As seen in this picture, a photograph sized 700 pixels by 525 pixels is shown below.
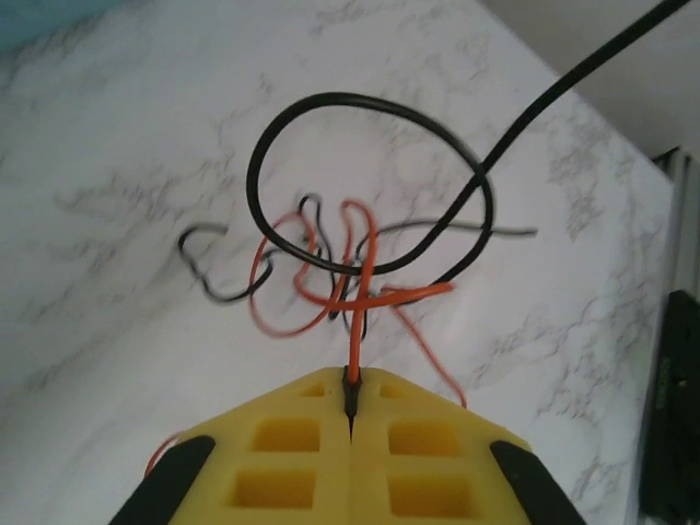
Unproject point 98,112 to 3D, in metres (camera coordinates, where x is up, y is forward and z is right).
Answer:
(0.079, 0.224, -0.132)

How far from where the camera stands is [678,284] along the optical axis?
0.388m

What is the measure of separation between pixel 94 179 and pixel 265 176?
3.47 inches

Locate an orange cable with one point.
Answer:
(354, 350)

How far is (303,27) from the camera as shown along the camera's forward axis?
1.014ft

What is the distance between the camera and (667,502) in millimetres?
276

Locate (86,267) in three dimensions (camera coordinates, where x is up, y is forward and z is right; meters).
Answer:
(-0.003, 0.195, -0.121)

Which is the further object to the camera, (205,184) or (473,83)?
(473,83)

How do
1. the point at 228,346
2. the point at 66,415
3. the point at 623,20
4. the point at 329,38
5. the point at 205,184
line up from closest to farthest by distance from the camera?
the point at 66,415 → the point at 228,346 → the point at 205,184 → the point at 329,38 → the point at 623,20

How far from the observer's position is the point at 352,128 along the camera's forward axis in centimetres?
29.3

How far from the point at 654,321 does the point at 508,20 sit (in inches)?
13.88

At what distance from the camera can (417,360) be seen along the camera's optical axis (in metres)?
0.249

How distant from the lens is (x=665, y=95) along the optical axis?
46.3 centimetres

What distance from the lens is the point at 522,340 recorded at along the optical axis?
0.941ft

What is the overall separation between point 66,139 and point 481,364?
0.864 feet

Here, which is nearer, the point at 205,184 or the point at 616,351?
the point at 205,184

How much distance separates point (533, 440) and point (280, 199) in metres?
0.213

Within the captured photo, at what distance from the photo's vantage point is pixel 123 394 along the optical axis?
0.602 ft
